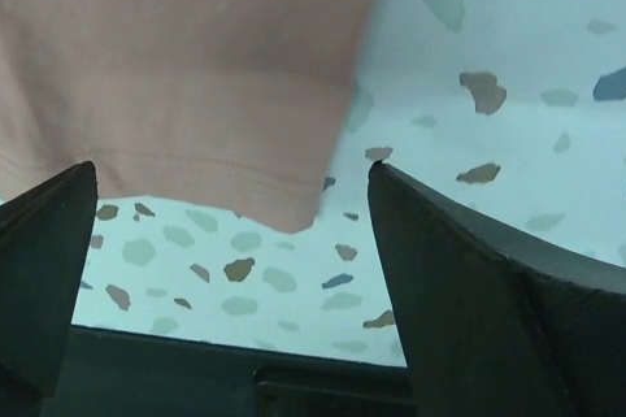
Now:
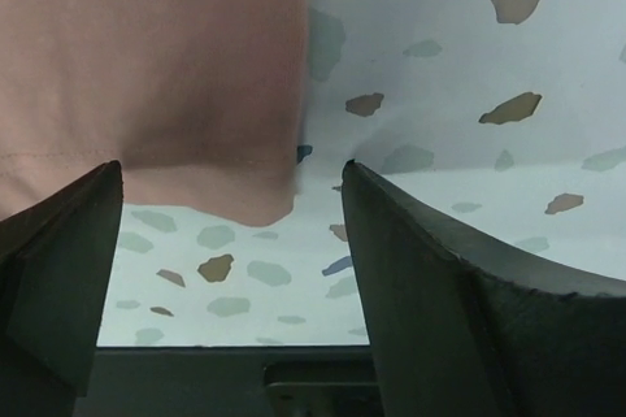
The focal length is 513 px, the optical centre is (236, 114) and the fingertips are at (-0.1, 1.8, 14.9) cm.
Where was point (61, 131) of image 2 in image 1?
[157, 138]
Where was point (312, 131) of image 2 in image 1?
[338, 168]
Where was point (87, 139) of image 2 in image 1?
[174, 146]
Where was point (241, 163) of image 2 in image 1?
[285, 179]
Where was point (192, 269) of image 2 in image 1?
[219, 267]
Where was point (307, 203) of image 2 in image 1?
[323, 223]
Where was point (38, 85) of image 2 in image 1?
[152, 101]
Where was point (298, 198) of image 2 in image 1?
[317, 217]
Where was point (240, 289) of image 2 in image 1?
[253, 291]
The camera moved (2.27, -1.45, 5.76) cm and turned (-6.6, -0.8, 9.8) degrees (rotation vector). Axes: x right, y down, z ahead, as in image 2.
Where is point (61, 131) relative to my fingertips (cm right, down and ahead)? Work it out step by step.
In image 1: (157, 138)
Lens distortion: small
With the camera's turn undone = (157, 138) rotated by (6.6, 0.8, -9.8) degrees = (164, 92)
Shift in x = 164 − 61 = 103 px
Pixels from centre = 164 − 236 = -72 px
Depth = (focal length × move right − pixels from centre × move ahead) ÷ shift = (513 × 2.27 − (-72) × 5.76) ÷ 103 = (1164.51 − (-414.72)) ÷ 103 = 1579.23 ÷ 103 = 15.3 cm
Right of the camera = (x − centre x) × depth ÷ focal length = (61 − 236) × 15.3 ÷ 513 = -5.2 cm
Down from the camera = (y − centre y) × depth ÷ focal length = (131 − 114) × 15.3 ÷ 513 = 0.5 cm
From the fingertips = (right, down, depth) − fingertips = (-5.2, 0.5, 15.3) − (-0.1, 1.8, 14.9) = (-5.1, -1.3, 0.4) cm
Between the fingers? no
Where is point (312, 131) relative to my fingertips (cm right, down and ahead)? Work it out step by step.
In image 1: (338, 168)
Lens distortion: small
With the camera's turn undone = (338, 168) rotated by (6.6, 0.8, -9.8) degrees = (348, 90)
Shift in y = 90 − 131 = -41 px
Pixels from centre = 90 − 114 = -24 px
Depth = (focal length × move down − pixels from centre × move ahead) ÷ shift = (513 × (-1.45) − (-24) × 5.76) ÷ (-41) = (-743.85 − (-138.24)) ÷ (-41) = -605.61 ÷ (-41) = 14.8 cm
Right of the camera = (x − centre x) × depth ÷ focal length = (312 − 236) × 14.8 ÷ 513 = 2.2 cm
Down from the camera = (y − centre y) × depth ÷ focal length = (131 − 114) × 14.8 ÷ 513 = 0.5 cm
From the fingertips = (right, down, depth) − fingertips = (2.2, 0.5, 14.8) − (-0.1, 1.8, 14.9) = (2.3, -1.3, -0.1) cm
Between the fingers? maybe
